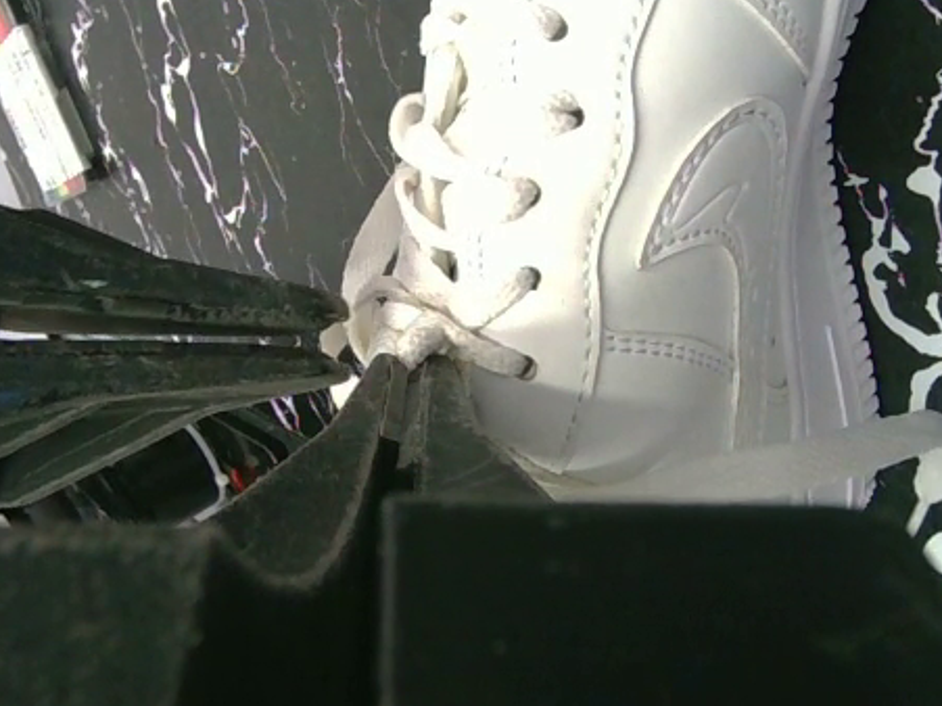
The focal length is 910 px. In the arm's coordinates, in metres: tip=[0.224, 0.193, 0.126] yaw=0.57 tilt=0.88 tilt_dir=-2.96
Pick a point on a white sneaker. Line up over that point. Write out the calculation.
White sneaker: at (600, 247)
Going straight down, the gripper lands at: (777, 165)
Offset right in the picture: about 0.018 m, after correcting for the viewing angle (in raw pixels, the point is left of the landing spot)
Offset up in the picture: about 0.023 m, after correcting for the viewing angle (in raw pixels, the point is below the landing spot)
Picture right, in the arm's axes = (cos(yaw), sin(yaw)) = (cos(0.57), sin(0.57)) = (0.842, 0.540)
Picture up, in the arm's axes = (-sin(yaw), cos(yaw)) = (-0.540, 0.842)
Move = offset right * picture right + offset up * picture up = 0.018 * (0.842, 0.540) + 0.023 * (-0.540, 0.842) = (0.003, 0.029) m
New position = tip + move = (0.224, 0.193) + (0.003, 0.029) = (0.227, 0.222) m
Distance to move = sqrt(0.003^2 + 0.029^2) = 0.029 m
Already lined up (within 0.02 m)? 0.029 >= 0.02, so no
